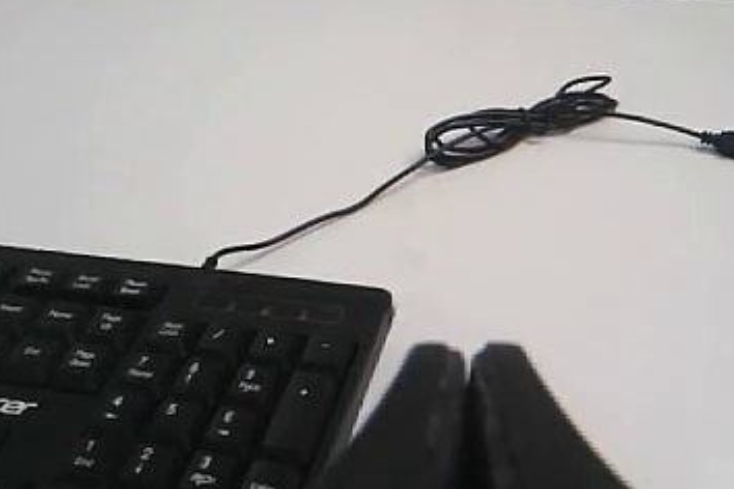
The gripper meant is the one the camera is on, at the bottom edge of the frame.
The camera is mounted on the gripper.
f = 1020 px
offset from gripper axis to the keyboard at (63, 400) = Left 11.6 cm, down 9.4 cm.
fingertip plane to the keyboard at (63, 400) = 16.7 cm.
